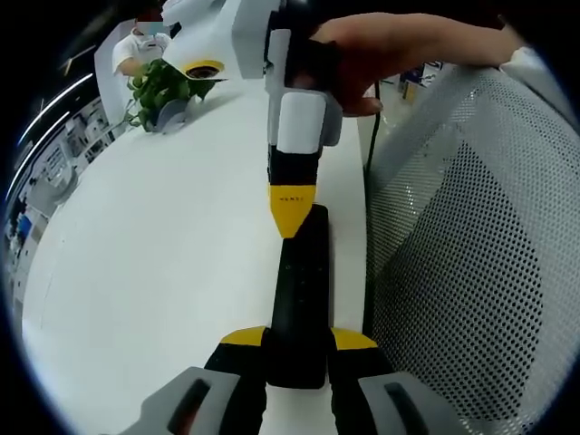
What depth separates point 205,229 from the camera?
0.577 ft

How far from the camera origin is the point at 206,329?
0.119 meters

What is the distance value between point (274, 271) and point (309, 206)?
67mm

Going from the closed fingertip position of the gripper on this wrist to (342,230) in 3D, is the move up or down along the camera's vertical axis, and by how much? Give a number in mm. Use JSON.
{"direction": "up", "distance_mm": 52}

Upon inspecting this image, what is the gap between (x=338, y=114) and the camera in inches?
3.26

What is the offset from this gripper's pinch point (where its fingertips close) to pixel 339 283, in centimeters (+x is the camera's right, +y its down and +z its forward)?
(3.2, -1.2, 1.4)

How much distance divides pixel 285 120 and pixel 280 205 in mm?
48

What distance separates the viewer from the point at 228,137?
0.998ft

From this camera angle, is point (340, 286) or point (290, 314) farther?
point (340, 286)

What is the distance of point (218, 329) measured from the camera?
0.392ft

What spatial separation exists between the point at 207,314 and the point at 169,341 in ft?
0.145

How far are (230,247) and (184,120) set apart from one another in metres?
0.498

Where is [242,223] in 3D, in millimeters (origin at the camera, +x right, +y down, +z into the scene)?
(-56, -9, 179)

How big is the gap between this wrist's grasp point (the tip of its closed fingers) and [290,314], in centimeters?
1.9

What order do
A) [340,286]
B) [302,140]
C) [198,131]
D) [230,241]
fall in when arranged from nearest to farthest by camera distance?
[302,140] → [340,286] → [230,241] → [198,131]

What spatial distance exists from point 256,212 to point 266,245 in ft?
0.136

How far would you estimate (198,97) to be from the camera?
1.476ft

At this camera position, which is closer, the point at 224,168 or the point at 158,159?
the point at 224,168

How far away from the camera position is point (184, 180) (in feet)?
0.751

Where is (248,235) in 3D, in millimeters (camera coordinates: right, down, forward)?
(-47, 2, 171)

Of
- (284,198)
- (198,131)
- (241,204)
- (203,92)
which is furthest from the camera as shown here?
(203,92)

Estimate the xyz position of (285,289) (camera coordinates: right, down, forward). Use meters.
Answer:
(-0.009, 0.038, 0.124)

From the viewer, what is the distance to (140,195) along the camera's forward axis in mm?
219

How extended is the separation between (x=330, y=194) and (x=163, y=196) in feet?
0.725

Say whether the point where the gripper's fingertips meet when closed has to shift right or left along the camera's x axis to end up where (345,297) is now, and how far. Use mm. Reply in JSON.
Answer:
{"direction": "right", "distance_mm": 36}

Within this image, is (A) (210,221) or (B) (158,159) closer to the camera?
(A) (210,221)

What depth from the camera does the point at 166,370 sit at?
0.303 feet
